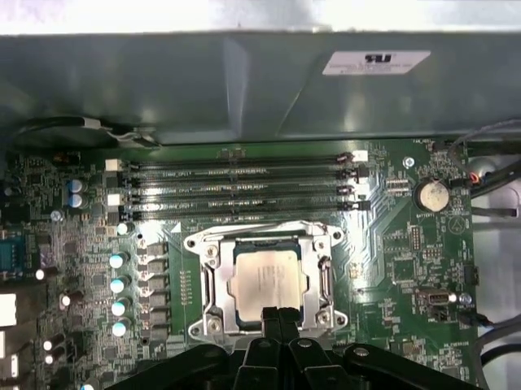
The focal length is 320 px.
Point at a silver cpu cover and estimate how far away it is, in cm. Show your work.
Pixel: (282, 270)
Endpoints: (201, 286), (332, 278)
Apparent size = √((332 - 201)² + (286 - 278)²) = 131 px
Actual size ≈ 8.3 cm
Depth = focal length × actual size / apparent size = 320 × 8.3 / 131 = 20.3 cm
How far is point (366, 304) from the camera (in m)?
0.213
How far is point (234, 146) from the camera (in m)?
0.208
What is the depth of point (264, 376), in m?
0.089
